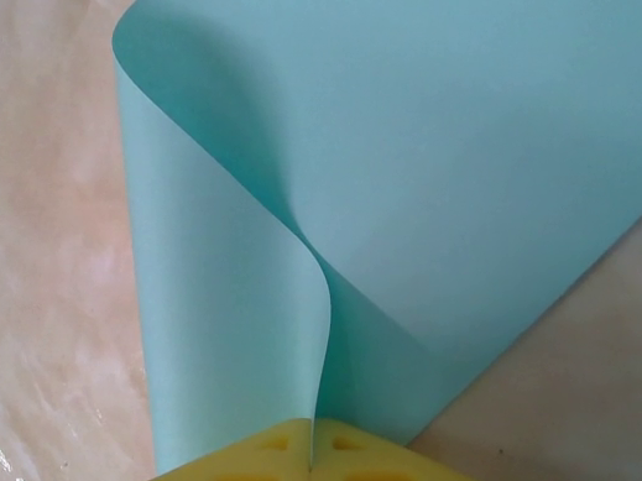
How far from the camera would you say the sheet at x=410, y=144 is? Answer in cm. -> 8.0 cm.
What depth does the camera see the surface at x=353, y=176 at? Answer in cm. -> 8.5 cm.
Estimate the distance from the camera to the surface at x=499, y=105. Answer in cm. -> 7.4 cm.
